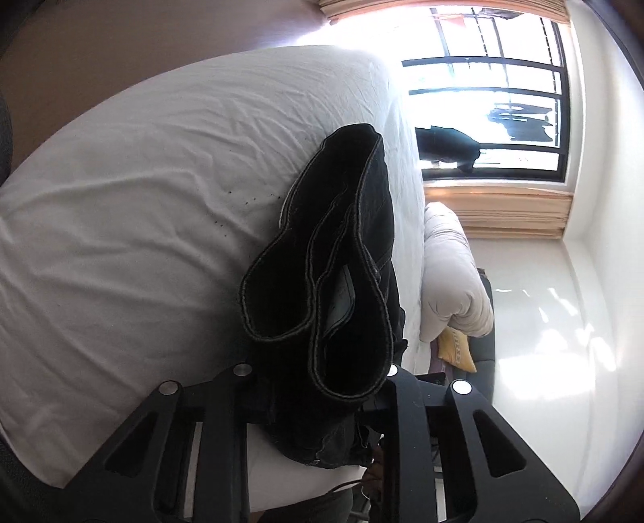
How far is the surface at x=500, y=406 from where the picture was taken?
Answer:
1.24 m
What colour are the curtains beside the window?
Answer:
Peach or light tan
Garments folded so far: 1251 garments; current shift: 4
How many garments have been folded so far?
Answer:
1251 garments
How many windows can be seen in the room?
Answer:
One window
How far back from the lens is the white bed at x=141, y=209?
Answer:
0.07 m
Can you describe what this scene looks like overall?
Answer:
A dark gripper is over a pair of black pants lying on a white-sheeted surface that looks like a bed. A bright window with dark bars and peach-coloured curtains is in the background, near a white rolled or folded item. The view appears turned on its side.
